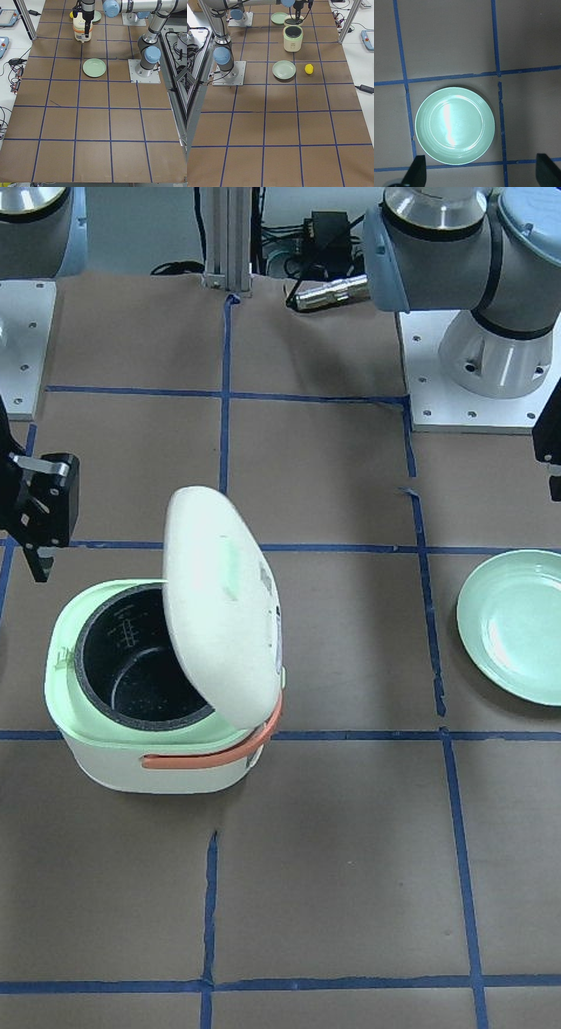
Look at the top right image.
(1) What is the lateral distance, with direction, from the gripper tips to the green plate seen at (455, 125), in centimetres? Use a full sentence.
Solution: I need to move sideways to line up with the green plate seen at (455, 125), and the move is 4.1 cm left.
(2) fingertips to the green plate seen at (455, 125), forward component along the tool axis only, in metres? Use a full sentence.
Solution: The forward distance from the fingertips along the approach axis to the green plate seen at (455, 125) is 0.316 m.
